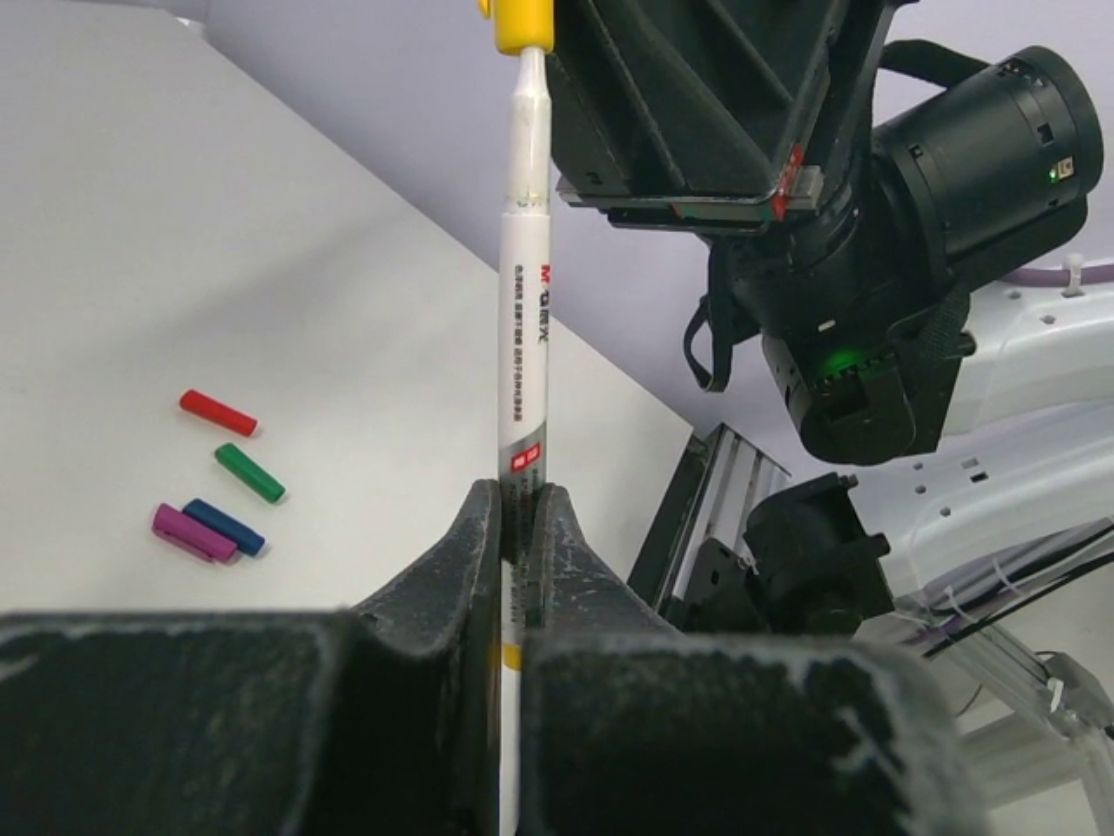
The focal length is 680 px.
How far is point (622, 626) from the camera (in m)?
0.077
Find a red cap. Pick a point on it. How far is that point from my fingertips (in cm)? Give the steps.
Where the fingertips would meet: pixel (560, 508), depth ≈ 14.9 cm
Red cap: pixel (218, 413), depth ≈ 39.2 cm
Forward = object depth - fingertip depth = 39.2 - 14.9 = 24.3 cm
Right of the fingertips ≈ -19.6 cm
Down from the fingertips ≈ -2.4 cm
Straight-line distance = √(forward² + right² + down²) = √(24.3² + (-19.6)² + (-2.4)²) = 31.3 cm
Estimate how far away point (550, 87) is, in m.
0.158
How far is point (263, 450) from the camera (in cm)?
40.1
